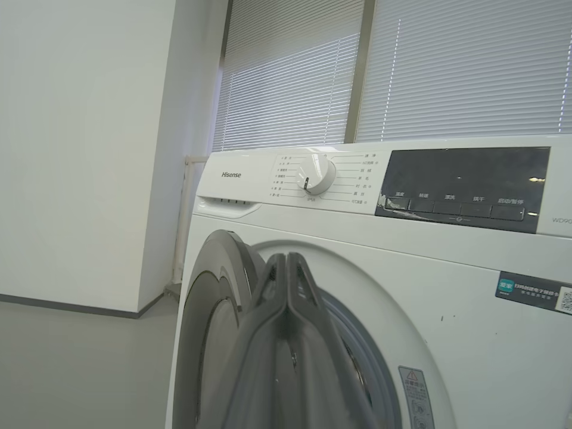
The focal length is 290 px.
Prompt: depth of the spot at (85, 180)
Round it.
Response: 4 feet.

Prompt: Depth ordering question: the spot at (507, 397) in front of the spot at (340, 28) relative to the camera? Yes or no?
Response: Yes.

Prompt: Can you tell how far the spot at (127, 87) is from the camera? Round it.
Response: 4 feet.

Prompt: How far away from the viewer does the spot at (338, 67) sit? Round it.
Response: 5 feet.

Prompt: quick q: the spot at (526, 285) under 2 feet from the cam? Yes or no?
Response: Yes.

